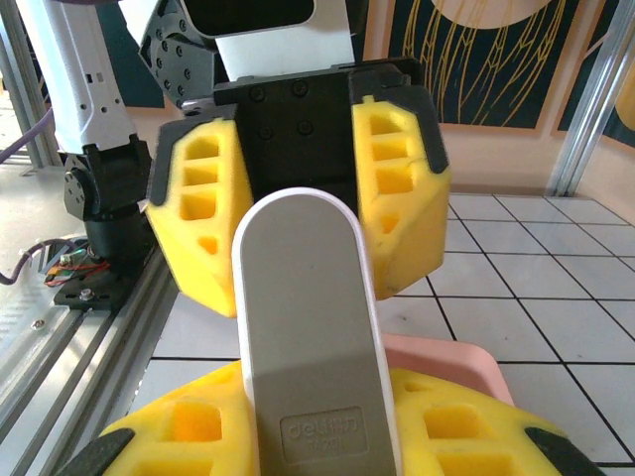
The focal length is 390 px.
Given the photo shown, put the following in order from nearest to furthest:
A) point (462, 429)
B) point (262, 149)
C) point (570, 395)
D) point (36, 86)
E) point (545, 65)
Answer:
point (462, 429) < point (262, 149) < point (570, 395) < point (36, 86) < point (545, 65)

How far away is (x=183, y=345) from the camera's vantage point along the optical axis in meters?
0.377

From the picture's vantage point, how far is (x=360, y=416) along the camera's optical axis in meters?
0.069

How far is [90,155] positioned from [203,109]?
29.4cm

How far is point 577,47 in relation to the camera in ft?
2.232

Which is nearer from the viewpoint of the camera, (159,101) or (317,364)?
(317,364)

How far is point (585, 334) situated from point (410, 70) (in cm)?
40.6

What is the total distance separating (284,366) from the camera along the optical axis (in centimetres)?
7.2

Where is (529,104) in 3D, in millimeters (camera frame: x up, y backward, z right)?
(258, -729, 398)

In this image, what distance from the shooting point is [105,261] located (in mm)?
459

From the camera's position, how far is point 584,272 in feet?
1.728

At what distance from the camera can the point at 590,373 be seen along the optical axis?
1.232 feet

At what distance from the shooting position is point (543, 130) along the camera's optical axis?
75.6 centimetres

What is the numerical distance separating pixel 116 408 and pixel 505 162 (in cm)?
77.7

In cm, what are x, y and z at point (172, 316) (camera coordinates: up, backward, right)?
(-7.8, -40.9, -15.2)

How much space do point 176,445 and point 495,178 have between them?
0.854 metres

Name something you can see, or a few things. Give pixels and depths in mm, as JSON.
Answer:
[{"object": "white-edged grey lid", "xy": [303, 317], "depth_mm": 74}]

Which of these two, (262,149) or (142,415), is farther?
(262,149)
